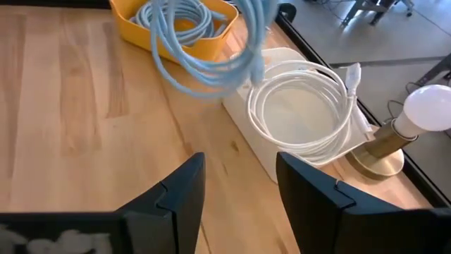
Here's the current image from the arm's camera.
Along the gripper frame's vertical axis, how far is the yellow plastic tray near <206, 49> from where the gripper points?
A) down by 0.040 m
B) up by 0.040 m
B
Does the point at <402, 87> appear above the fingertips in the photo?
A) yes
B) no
A
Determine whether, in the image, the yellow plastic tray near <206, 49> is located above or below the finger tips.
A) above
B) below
A
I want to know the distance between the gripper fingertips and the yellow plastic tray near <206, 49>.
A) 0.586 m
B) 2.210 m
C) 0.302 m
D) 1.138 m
C
